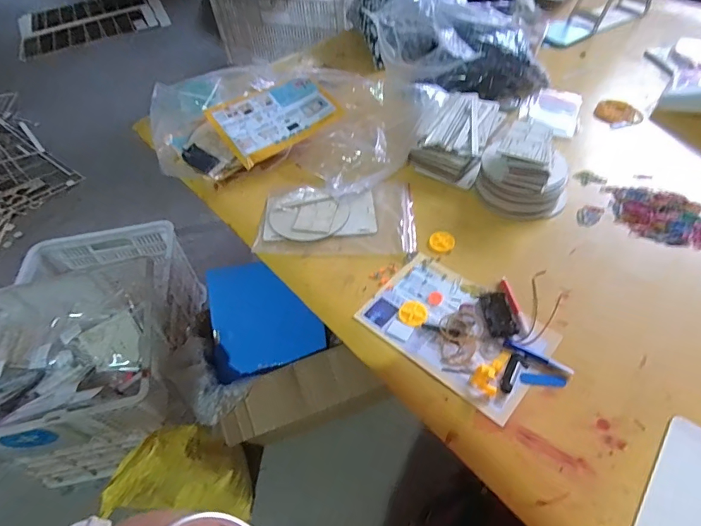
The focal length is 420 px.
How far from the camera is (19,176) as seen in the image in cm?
213.3

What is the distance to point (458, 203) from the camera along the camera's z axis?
0.654m

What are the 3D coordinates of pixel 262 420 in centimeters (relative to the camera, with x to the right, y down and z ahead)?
(-18.7, 33.3, 89.2)

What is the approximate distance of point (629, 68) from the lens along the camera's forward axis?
0.887 m

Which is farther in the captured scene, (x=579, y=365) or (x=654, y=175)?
(x=654, y=175)

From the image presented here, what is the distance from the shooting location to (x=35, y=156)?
2.099 meters

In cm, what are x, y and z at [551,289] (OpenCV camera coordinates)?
(25.7, 3.4, 54.0)

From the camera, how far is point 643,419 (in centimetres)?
43.1

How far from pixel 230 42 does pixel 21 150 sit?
126.0 cm

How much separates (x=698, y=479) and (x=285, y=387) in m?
0.694

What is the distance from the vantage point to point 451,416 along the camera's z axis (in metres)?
0.449

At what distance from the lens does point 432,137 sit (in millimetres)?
695

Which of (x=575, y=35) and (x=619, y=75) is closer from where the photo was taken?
(x=619, y=75)

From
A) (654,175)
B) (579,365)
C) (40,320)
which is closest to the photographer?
(579,365)

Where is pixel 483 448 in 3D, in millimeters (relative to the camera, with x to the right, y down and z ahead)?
(134, 188, 427)

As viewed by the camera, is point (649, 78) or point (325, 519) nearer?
point (649, 78)

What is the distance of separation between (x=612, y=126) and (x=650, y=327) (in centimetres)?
42.2

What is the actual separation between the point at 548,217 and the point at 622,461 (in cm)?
33.5

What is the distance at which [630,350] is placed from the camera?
484 mm

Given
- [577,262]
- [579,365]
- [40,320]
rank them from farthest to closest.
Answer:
[40,320] → [577,262] → [579,365]

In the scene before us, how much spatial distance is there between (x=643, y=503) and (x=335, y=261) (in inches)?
16.51

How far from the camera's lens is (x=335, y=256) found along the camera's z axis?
0.602 metres

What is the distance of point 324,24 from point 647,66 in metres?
1.231
